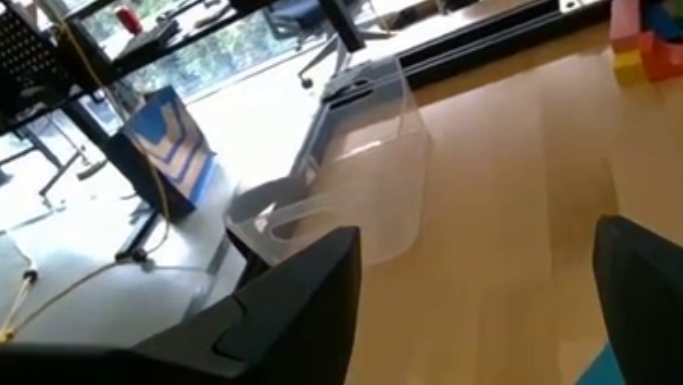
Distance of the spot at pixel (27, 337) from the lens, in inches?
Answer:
I'd say 108.5 in.
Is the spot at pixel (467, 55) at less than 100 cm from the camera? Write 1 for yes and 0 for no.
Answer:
1
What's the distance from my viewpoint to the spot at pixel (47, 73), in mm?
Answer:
I'd estimate 2211 mm.
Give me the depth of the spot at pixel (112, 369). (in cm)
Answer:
The camera is 3.7 cm from the spot at pixel (112, 369).
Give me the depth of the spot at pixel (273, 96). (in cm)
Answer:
About 347.9 cm.
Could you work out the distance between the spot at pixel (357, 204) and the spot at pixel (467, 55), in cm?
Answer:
It comes to 26.9 cm.
